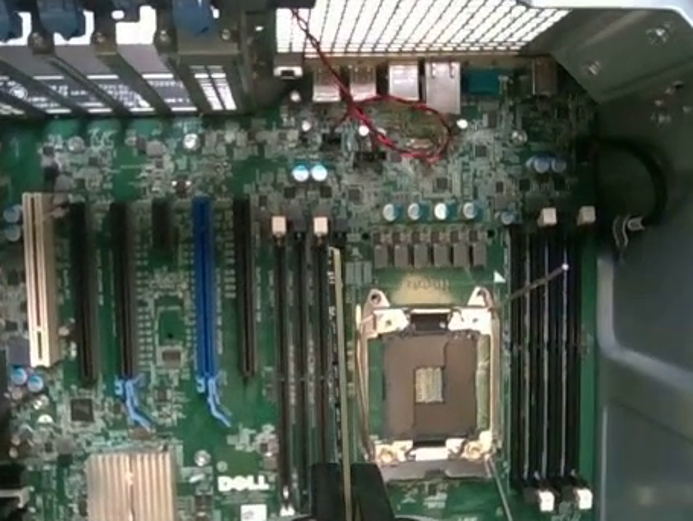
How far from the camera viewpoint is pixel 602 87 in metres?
0.261

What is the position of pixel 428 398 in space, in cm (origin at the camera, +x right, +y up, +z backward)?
(4.3, -7.3, -32.2)

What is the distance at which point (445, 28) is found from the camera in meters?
0.245

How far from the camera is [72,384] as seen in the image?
0.302m

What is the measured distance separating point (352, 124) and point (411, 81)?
1.60 inches

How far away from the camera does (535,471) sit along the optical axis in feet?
1.072

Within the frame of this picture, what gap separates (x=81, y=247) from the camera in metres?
0.295

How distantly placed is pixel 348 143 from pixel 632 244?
0.150 meters

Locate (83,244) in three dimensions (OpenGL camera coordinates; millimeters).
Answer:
(-134, 8, -295)

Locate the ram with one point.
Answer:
(340, 346)

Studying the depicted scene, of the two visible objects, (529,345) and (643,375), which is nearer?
(643,375)

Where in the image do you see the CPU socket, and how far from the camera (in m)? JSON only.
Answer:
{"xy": [430, 384], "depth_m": 0.322}

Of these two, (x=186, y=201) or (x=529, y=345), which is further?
(x=529, y=345)

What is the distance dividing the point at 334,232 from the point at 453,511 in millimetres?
164

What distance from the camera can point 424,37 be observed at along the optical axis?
25.5 cm

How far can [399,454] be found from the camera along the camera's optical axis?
0.320 meters

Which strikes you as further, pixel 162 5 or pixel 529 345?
pixel 529 345

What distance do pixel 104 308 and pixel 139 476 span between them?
9.0 cm

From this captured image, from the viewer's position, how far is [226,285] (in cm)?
30.9
